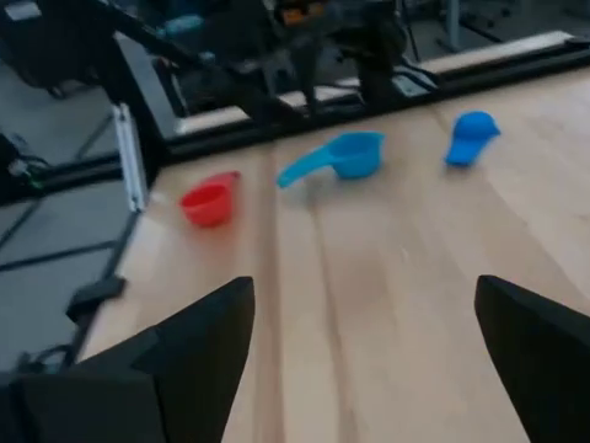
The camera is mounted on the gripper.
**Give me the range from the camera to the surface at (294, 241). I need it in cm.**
Its depth is about 40.9 cm.

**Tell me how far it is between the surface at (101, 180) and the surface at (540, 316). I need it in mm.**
approx 676 mm

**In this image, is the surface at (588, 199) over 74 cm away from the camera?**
No

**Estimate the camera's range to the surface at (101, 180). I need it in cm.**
Estimated at 64.6 cm.

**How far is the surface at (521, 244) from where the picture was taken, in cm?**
Looks like 32.8 cm.

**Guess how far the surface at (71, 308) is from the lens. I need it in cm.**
I'd estimate 41.2 cm.

